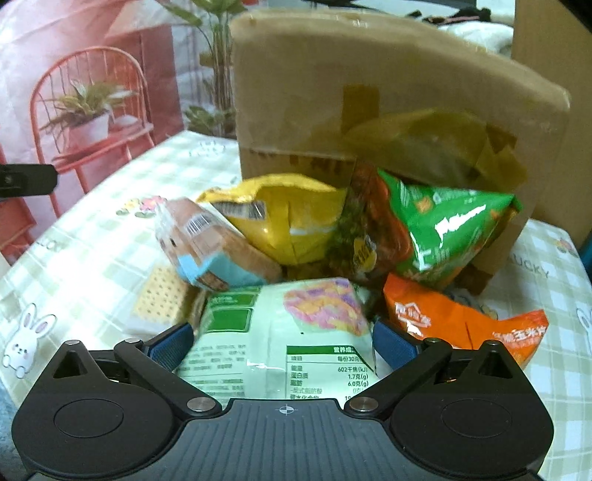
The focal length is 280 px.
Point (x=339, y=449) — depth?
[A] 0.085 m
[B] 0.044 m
[B] 0.044 m
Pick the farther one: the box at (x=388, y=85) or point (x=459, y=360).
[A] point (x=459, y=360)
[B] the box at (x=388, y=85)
[B] the box at (x=388, y=85)
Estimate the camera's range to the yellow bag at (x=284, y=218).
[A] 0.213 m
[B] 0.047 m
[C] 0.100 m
[A] 0.213 m
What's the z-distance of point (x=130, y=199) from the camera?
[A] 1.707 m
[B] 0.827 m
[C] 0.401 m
[C] 0.401 m
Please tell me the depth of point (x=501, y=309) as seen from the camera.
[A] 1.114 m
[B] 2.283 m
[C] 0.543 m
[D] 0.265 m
[D] 0.265 m
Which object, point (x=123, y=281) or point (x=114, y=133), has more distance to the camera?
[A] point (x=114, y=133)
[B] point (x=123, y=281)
[A] point (x=114, y=133)
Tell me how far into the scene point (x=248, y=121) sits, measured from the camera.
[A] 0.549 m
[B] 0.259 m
[B] 0.259 m
